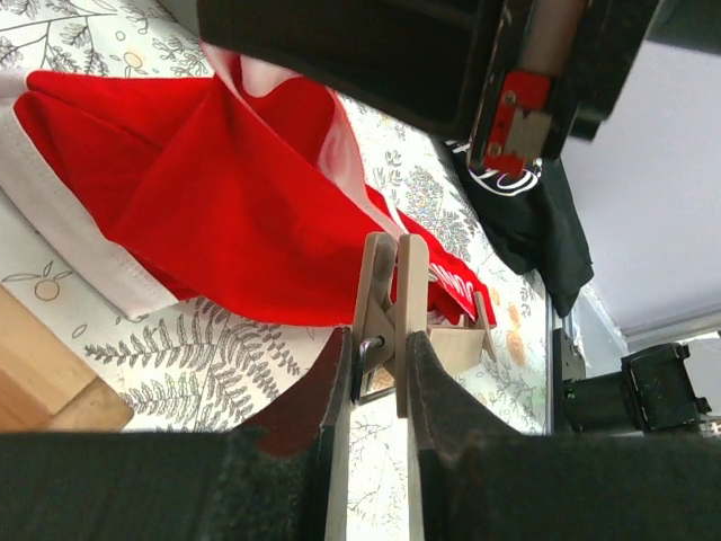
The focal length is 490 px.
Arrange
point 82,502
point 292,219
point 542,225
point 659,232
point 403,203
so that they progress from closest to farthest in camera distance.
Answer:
point 82,502, point 292,219, point 403,203, point 542,225, point 659,232

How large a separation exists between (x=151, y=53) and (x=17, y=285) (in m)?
0.150

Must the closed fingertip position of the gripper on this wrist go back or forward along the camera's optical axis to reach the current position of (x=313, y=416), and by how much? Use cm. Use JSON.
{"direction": "back", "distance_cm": 6.7}

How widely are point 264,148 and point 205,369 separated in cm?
10.6

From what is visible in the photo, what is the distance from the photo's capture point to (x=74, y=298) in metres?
0.195

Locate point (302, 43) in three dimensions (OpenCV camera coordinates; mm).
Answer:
(-14, -55, 119)

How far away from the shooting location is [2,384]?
128 mm

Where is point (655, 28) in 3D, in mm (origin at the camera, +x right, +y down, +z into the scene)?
(55, -45, 86)

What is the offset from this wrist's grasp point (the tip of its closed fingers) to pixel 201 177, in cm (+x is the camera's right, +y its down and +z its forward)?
(-6.8, -5.7, 4.3)

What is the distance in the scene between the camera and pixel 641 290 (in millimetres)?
763

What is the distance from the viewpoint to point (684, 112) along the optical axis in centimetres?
57.6

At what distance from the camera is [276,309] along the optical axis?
210mm

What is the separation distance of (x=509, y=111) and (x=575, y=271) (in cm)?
54.3

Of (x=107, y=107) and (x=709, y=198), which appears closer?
(x=107, y=107)

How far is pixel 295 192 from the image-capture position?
18.4cm

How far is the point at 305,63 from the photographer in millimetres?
120

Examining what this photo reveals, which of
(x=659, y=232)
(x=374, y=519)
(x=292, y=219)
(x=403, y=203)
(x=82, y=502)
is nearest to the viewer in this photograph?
(x=82, y=502)

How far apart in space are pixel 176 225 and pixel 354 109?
25.2 centimetres

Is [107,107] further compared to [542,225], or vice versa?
[542,225]

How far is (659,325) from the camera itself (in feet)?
2.599

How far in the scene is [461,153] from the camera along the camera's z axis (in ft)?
1.634

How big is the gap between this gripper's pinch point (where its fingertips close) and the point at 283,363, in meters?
0.123

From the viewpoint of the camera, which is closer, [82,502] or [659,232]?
[82,502]

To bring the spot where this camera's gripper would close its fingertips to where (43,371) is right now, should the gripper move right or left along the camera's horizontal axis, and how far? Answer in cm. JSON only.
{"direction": "left", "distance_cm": 8.9}

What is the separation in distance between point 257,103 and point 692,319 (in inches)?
32.66

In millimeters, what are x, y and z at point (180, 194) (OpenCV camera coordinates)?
(-70, -30, 195)

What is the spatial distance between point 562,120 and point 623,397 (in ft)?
1.531
